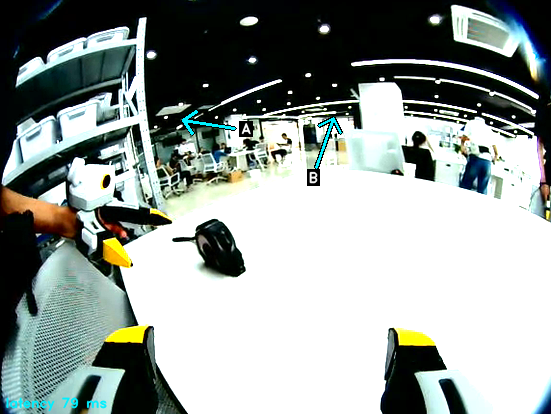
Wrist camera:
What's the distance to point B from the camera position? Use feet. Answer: 16.6 feet
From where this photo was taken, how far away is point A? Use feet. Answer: 16.7 feet
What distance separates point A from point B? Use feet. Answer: 13.8 feet
